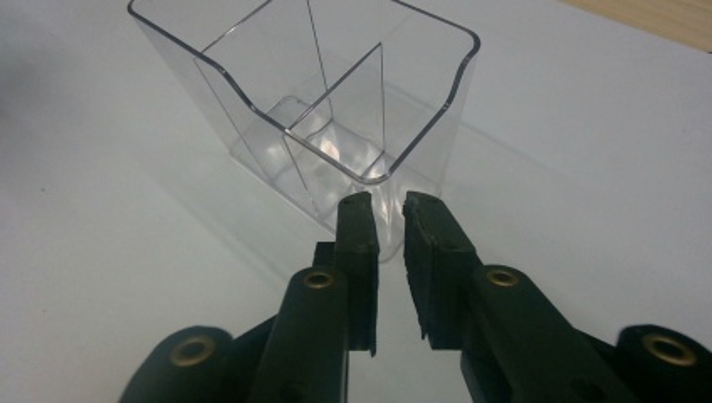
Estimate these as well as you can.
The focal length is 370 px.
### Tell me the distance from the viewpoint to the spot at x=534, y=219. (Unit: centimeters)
19.3 cm

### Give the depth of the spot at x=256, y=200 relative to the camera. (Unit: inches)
8.5 in

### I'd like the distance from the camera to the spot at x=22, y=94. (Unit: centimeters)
28.4 cm

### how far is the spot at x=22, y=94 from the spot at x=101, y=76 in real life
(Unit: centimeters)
6.3 cm

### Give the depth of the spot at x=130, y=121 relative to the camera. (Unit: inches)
10.1 in

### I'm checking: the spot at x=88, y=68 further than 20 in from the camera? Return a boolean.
false

